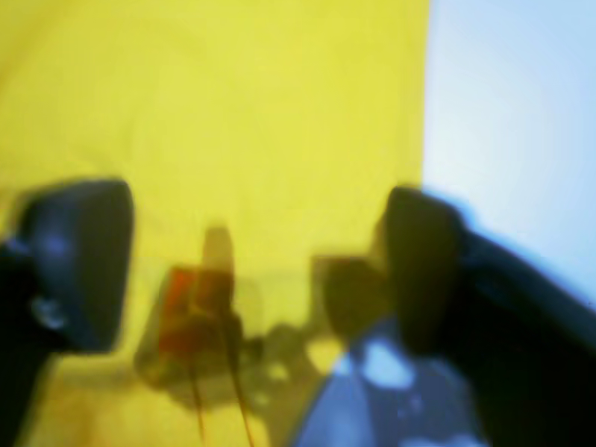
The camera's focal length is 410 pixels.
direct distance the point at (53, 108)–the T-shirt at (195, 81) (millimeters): 95
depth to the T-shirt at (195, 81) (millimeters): 215
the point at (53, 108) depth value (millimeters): 235
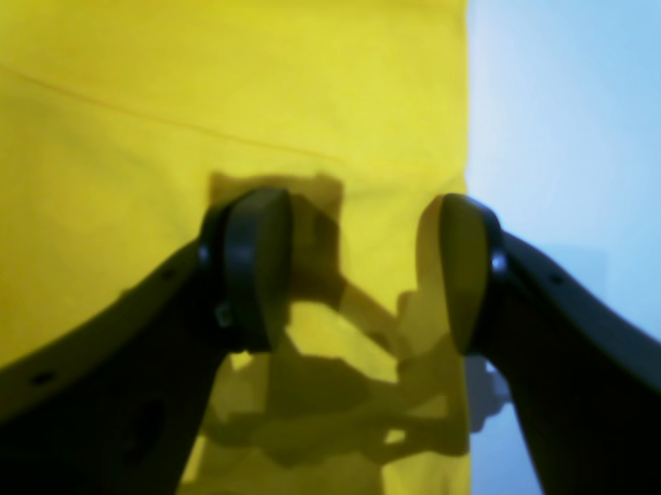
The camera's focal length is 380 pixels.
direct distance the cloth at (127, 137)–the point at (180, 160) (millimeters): 16
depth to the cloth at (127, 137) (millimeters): 118
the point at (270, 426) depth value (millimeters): 129
